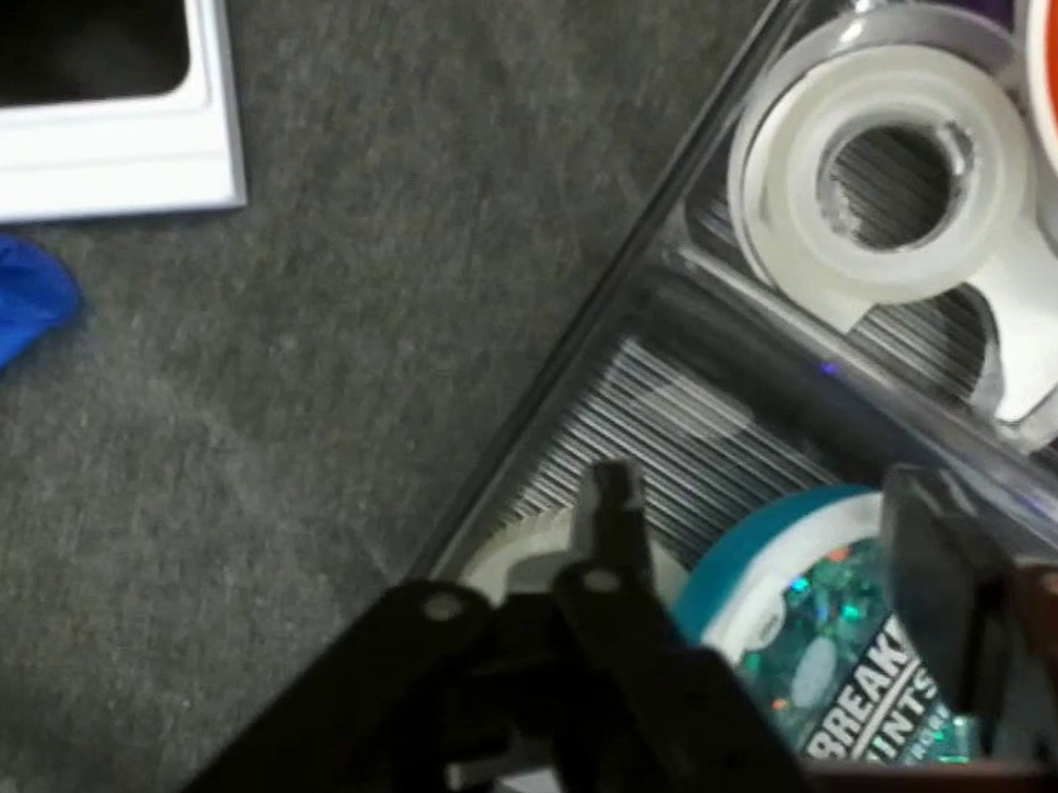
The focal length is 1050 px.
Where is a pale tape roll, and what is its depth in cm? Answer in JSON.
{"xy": [887, 83], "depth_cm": 21.0}
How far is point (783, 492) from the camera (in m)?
0.22
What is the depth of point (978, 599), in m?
0.13
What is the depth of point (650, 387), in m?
0.22
